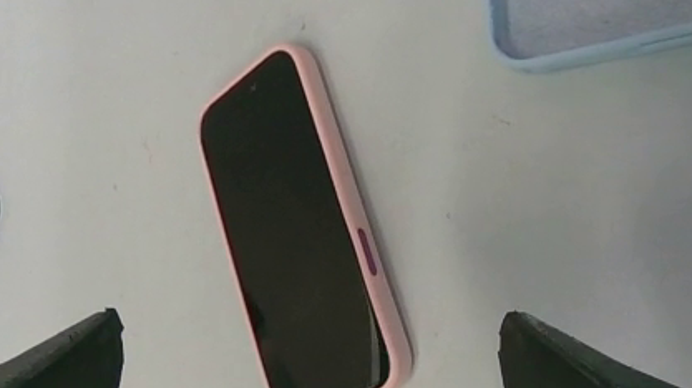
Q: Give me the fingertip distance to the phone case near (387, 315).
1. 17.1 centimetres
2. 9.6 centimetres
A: 2
